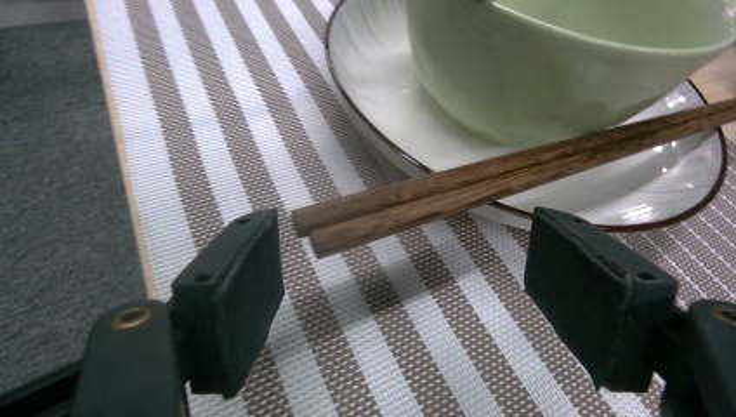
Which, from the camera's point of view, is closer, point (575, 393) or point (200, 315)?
point (200, 315)

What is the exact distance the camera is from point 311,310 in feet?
0.410

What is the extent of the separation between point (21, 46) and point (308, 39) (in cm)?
136.6

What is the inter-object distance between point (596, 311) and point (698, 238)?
0.472ft

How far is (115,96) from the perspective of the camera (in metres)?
0.165

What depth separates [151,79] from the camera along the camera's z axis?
174 mm

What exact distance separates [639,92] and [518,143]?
44mm

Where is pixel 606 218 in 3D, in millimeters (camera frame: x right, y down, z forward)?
(92, 4, 144)

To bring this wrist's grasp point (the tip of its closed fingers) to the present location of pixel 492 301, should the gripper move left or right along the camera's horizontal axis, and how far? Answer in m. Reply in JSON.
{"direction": "right", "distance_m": 0.035}

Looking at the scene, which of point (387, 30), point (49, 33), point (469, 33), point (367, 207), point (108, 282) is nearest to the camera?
point (367, 207)

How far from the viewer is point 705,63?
0.116 m

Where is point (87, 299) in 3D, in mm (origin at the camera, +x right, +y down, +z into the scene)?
(-541, 176, 718)

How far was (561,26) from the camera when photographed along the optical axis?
7.73 inches

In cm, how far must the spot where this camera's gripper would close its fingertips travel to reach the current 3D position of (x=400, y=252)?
3.0

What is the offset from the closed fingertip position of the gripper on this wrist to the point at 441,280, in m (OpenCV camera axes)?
(0.017, 0.019, 0.025)

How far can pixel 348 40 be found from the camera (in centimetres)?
17.8

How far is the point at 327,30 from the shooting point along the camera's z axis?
0.160 meters

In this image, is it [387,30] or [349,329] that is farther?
[387,30]

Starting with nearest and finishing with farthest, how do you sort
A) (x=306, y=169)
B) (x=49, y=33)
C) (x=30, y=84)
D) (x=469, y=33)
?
(x=469, y=33)
(x=306, y=169)
(x=30, y=84)
(x=49, y=33)

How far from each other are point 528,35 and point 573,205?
0.081 metres

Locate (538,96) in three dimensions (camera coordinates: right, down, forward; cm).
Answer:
(5.6, -3.7, 12.3)

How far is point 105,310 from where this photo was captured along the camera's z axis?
2.343 feet

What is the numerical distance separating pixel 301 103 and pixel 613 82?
0.415ft

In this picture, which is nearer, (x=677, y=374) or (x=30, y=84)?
(x=677, y=374)

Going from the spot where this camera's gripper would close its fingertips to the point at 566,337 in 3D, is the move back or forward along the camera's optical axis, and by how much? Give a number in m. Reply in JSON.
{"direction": "back", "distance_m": 0.031}

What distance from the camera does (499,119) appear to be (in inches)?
5.51

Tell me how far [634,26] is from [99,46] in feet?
0.831
